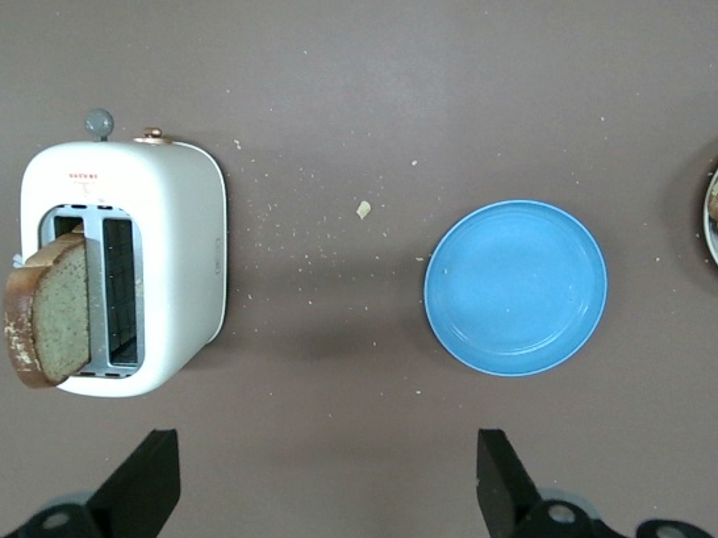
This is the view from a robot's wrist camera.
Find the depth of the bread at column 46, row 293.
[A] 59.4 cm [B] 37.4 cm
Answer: B
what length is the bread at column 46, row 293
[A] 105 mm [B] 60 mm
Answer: A
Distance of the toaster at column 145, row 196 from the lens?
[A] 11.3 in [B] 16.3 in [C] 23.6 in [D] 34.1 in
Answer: B
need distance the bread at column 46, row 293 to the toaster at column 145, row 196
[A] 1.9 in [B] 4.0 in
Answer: B
